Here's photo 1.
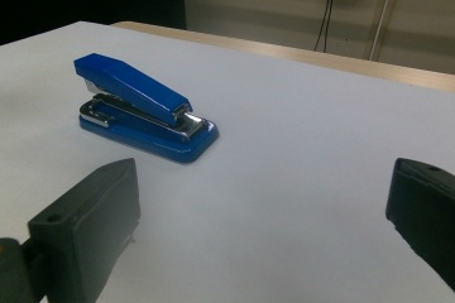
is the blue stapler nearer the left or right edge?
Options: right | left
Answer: left
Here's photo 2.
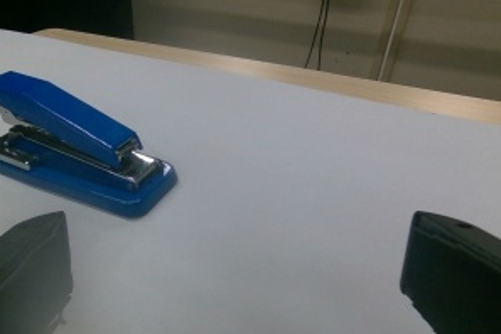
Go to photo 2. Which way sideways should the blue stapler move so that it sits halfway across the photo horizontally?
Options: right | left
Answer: right
